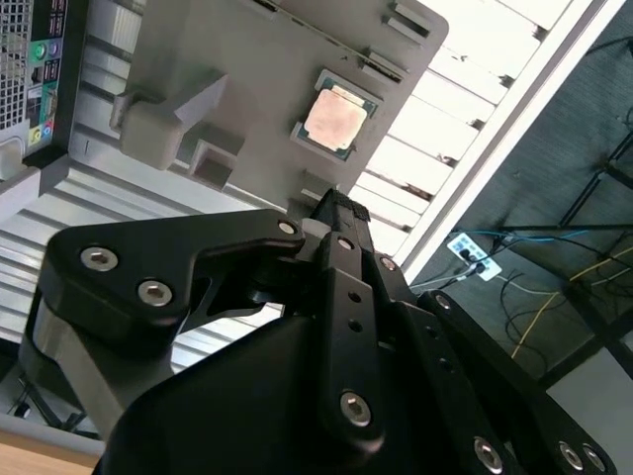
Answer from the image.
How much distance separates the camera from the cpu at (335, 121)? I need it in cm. 32.6 cm
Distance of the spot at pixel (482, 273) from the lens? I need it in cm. 140.7 cm
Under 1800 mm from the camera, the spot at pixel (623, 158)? Yes
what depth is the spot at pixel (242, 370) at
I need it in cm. 7.0 cm
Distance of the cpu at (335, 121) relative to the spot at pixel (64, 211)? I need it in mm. 297 mm
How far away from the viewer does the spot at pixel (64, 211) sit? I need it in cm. 40.5 cm
